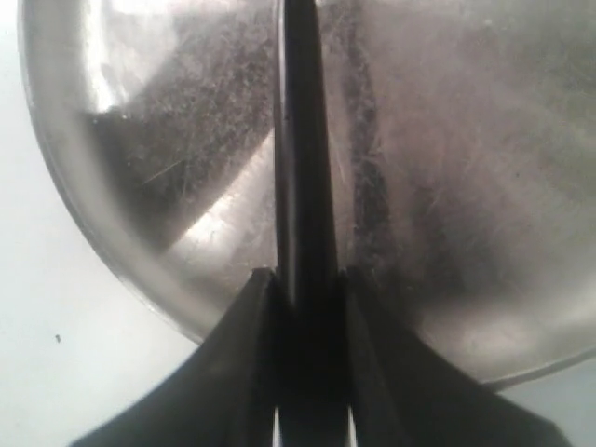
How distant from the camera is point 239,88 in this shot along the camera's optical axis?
164mm

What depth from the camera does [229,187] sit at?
0.535ft

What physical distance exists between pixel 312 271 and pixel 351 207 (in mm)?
51

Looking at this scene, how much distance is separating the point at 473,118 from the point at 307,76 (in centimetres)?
6.0

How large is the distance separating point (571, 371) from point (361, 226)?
0.07 m

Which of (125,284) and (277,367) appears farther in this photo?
(125,284)

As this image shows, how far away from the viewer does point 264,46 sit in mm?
162

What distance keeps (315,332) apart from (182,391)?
0.04m

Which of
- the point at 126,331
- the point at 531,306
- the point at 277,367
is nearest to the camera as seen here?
the point at 277,367

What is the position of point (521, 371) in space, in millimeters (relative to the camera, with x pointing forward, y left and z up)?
(134, -65, -49)

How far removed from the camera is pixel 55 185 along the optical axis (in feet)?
0.59

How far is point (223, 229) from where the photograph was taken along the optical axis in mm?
163

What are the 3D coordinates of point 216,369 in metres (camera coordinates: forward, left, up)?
(0.082, 0.014, -0.030)

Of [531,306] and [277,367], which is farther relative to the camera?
[531,306]

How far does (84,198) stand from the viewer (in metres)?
0.18

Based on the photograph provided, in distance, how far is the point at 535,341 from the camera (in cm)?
13.3

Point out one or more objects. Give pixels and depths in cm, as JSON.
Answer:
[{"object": "knife", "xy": [302, 186], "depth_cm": 11.0}, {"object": "steel plate", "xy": [141, 141], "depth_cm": 17.4}]

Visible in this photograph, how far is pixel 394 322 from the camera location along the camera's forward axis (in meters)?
0.09
